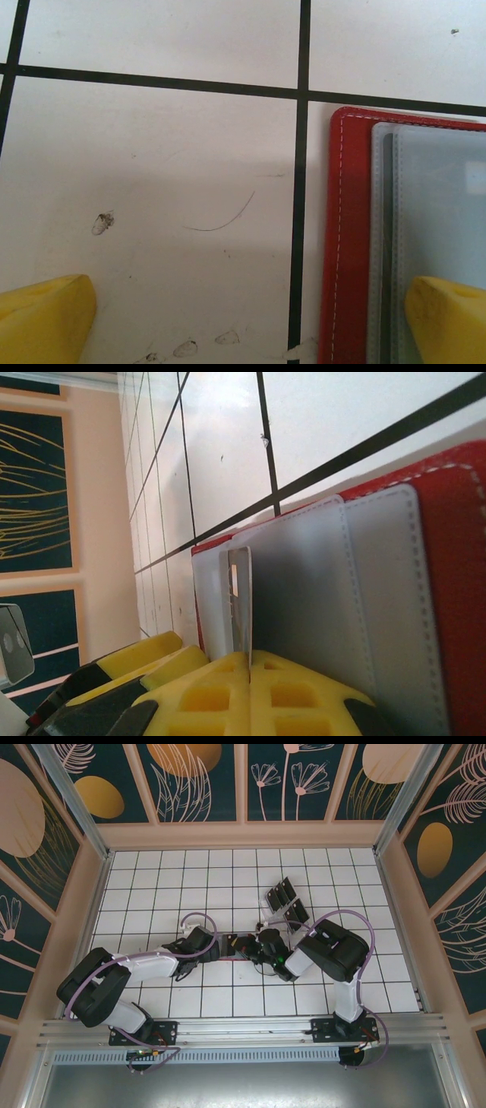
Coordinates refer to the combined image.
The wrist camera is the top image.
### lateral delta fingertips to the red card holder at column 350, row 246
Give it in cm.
right: 3.2 centimeters

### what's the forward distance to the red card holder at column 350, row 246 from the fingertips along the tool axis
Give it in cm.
about 1.2 centimeters

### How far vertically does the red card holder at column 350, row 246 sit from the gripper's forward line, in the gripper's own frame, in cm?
up: 0.8 centimeters

